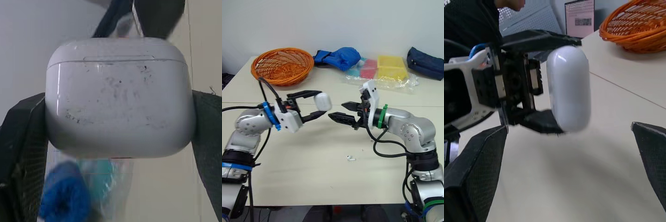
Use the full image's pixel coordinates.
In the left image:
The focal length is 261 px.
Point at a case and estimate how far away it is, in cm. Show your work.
Location: (118, 98)
Opposite edges: (45, 97), (192, 97)
Apparent size = 192 - 45 = 147 px
Actual size: about 5.0 cm
Depth = focal length * actual size / apparent size = 261 * 5.0 / 147 = 8.9 cm
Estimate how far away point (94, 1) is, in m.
1.024
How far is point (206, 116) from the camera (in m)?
0.082
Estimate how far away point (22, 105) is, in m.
0.085
